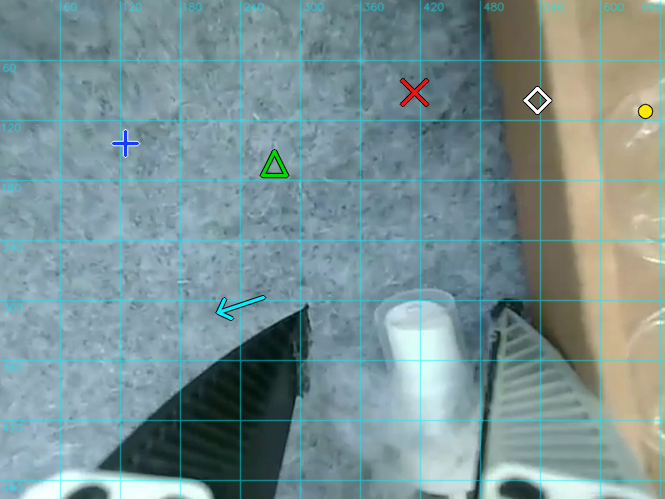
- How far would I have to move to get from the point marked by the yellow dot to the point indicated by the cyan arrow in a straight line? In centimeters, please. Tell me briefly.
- It's about 10.7 cm.
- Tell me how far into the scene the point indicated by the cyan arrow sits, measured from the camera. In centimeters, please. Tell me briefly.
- It's 13.5 cm away.
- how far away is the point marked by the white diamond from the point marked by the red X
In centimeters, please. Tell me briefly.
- About 3.7 cm.
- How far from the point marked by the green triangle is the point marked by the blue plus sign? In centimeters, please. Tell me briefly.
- They're about 3.6 cm apart.
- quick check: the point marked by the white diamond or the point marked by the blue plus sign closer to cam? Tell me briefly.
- The point marked by the white diamond, it seems.
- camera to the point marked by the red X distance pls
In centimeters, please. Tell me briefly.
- That's 11.8 cm.
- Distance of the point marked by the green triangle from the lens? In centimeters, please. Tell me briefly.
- I'd say 12.5 cm.
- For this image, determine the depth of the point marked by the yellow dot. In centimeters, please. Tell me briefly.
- Roughly 11.3 cm from the viewpoint.
